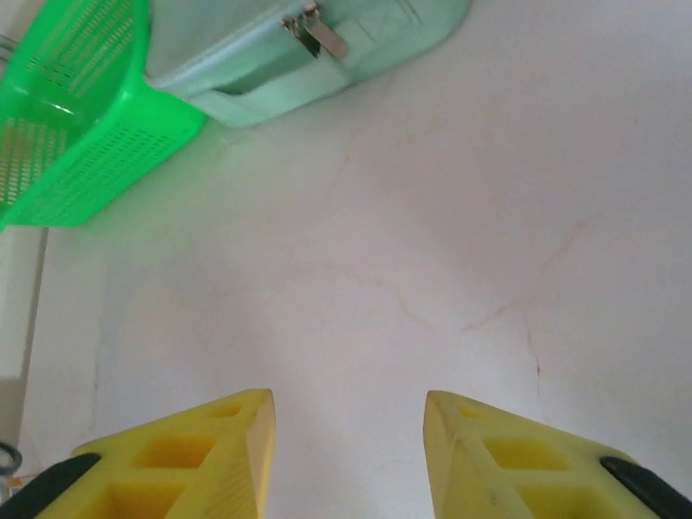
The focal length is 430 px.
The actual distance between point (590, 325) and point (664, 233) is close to 5.3 cm.
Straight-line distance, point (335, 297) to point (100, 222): 39.5 cm.
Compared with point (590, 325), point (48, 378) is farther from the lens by 34.3 cm.
